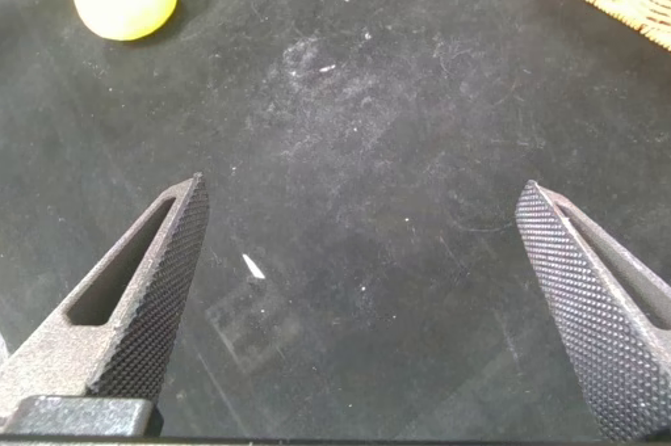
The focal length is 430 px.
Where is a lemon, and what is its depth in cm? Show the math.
Pixel: (125, 4)
Edges: (76, 7), (175, 7)
Size in pixels = 175 − 76 = 99 px
Real size ≈ 7.5 cm
Depth = focal length × real size ÷ size in pixels = 430 × 7.5 ÷ 99 = 32.6 cm
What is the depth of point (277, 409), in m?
0.252
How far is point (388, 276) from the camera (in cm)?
25.6
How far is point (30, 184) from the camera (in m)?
0.356
